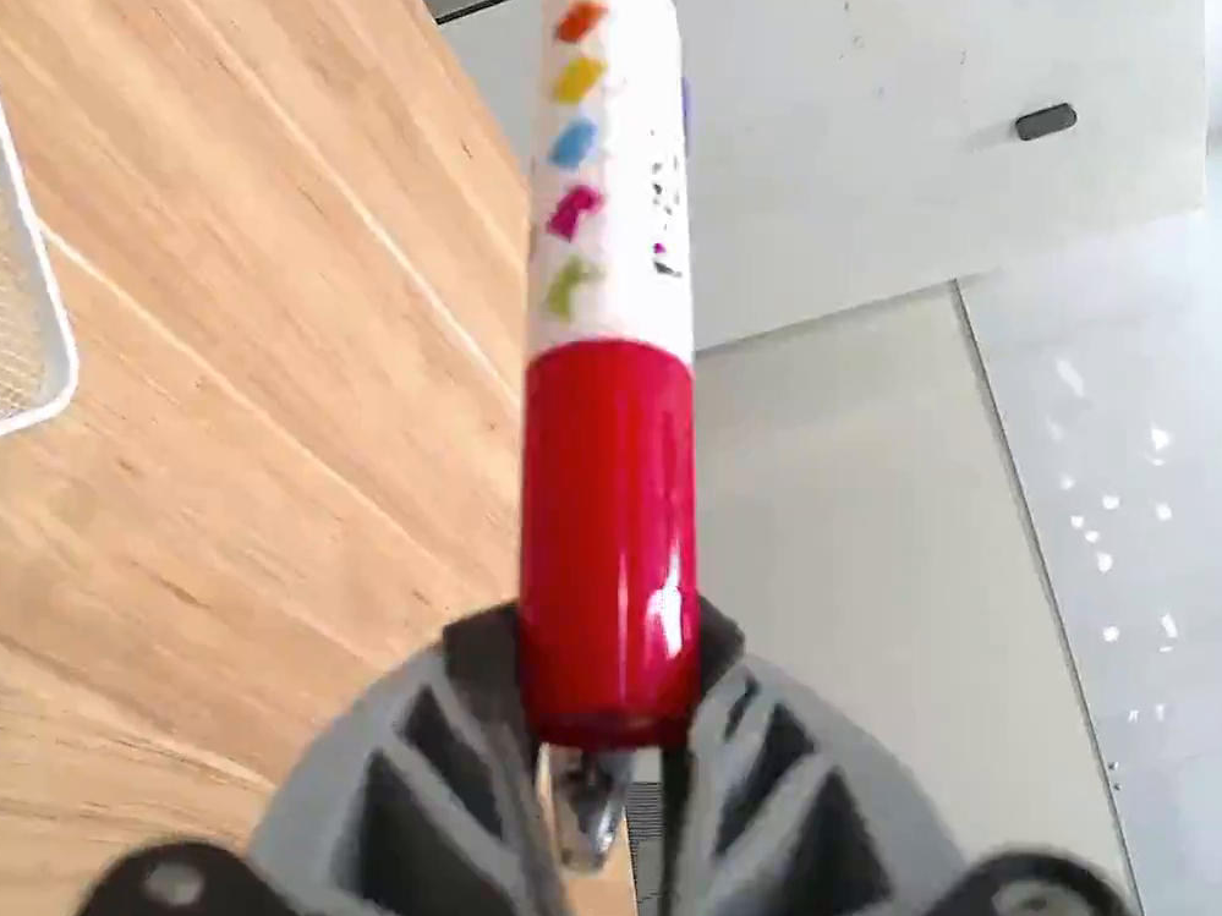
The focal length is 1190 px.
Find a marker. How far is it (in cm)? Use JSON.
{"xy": [612, 237], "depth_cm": 12.3}
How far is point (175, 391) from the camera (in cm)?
50.3
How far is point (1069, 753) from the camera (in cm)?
233.8
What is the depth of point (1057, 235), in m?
2.860
